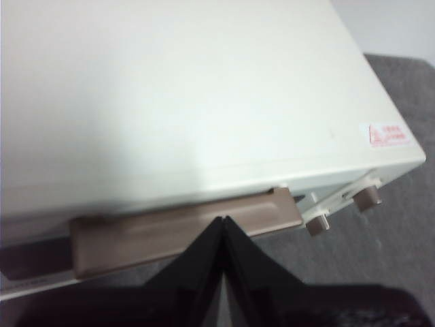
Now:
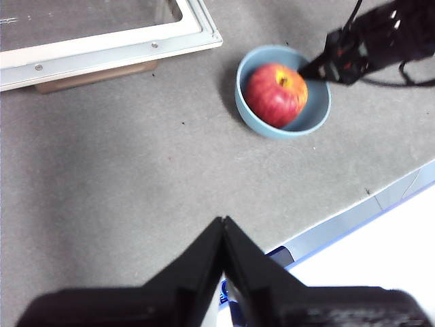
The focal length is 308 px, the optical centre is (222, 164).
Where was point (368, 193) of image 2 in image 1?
out of view
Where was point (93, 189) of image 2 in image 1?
out of view
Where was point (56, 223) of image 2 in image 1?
out of view
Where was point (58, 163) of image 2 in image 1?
out of view
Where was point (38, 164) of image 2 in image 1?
out of view
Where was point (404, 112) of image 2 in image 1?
out of view
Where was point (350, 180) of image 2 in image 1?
out of view
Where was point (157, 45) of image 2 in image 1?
out of view
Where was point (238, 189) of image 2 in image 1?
out of view
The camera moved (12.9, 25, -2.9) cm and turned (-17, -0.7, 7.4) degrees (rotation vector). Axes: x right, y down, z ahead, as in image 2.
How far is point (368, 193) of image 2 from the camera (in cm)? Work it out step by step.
In image 1: out of view, so can't triangulate
Depth: about 43.1 cm
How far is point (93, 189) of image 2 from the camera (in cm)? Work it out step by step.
In image 1: out of view, so can't triangulate
Depth: about 32.6 cm
